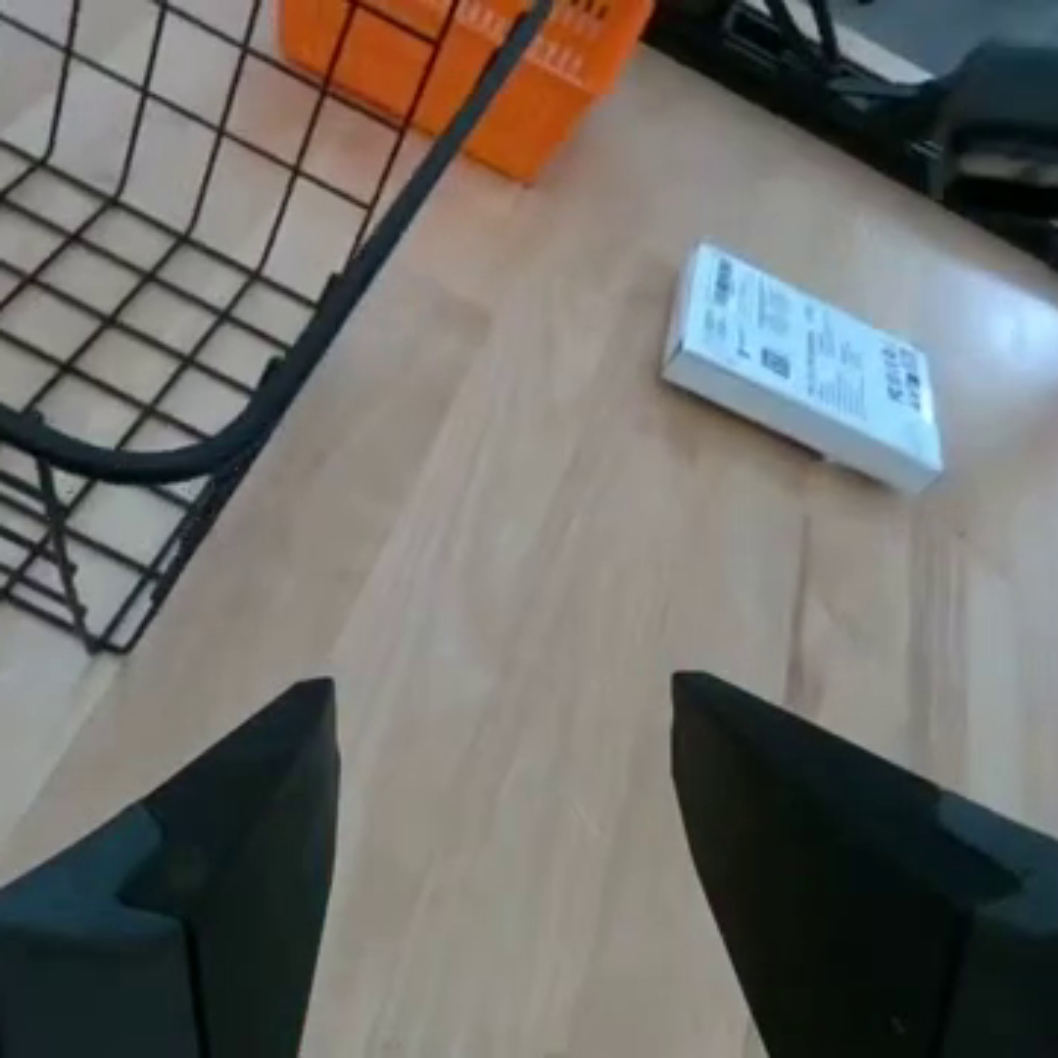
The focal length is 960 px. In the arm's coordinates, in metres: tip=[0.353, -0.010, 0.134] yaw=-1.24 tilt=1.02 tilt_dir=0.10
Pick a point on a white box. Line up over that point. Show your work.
White box: at (771, 354)
Going straight down, the gripper lands at: (242, 967)
Gap right in the picture ~ 0.182 m
Gap up in the picture ~ 0.236 m
Picture right, in the arm's axes = (cos(yaw), sin(yaw)) = (cos(-1.24), sin(-1.24)) = (0.325, -0.946)
Picture up, in the arm's axes = (-sin(yaw), cos(yaw)) = (0.946, 0.325)
Move = gap right * picture right + gap up * picture up = 0.182 * (0.325, -0.946) + 0.236 * (0.946, 0.325) = (0.282, -0.095) m
Goal = tip + move = (0.353, -0.010) + (0.282, -0.095) = (0.635, -0.105) m
Length of the move = sqrt(0.282**2 + (-0.095)**2) = 0.298 m
Lined up already (within 0.02 m)? 0.298 >= 0.02, so no
